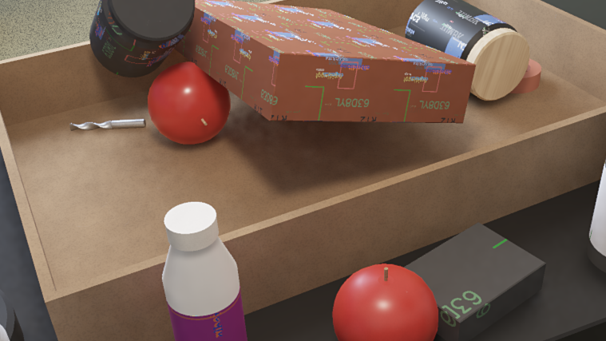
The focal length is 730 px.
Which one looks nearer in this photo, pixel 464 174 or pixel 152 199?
pixel 464 174

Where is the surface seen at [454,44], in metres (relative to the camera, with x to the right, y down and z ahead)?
(0.157, -0.131, 0.761)

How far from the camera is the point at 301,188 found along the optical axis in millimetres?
683

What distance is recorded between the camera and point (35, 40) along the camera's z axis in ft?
8.631

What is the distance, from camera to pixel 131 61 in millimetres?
720

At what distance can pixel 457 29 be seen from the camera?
765mm

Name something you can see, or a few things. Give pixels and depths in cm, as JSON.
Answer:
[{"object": "box", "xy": [477, 281], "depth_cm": 53.2}, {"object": "jar", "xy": [473, 42], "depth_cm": 74.6}]

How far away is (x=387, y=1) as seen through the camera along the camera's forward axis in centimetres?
95.3

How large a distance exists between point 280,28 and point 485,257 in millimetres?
280

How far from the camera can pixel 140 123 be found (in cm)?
78.6

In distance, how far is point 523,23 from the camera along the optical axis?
0.870 meters

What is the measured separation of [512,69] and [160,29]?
363 mm

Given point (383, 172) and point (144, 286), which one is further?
point (383, 172)

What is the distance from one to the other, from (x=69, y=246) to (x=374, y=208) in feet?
0.876

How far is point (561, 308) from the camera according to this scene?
543 mm

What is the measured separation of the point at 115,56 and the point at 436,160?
1.084ft

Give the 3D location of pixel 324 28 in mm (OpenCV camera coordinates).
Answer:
(21, -139, 717)
